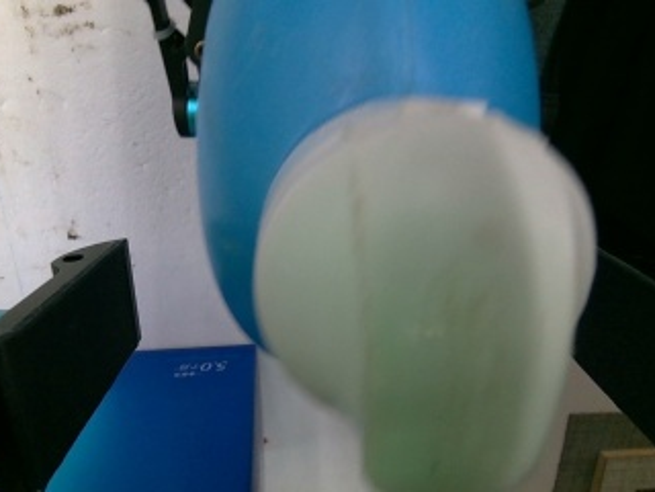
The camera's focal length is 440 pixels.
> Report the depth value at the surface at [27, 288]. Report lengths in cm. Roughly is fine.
Maybe 29 centimetres.
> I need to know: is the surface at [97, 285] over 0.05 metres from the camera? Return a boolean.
True
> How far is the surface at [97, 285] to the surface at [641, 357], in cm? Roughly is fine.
Just about 10 centimetres.
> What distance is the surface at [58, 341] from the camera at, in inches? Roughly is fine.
I'd say 3 inches.
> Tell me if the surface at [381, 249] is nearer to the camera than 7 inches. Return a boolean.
True
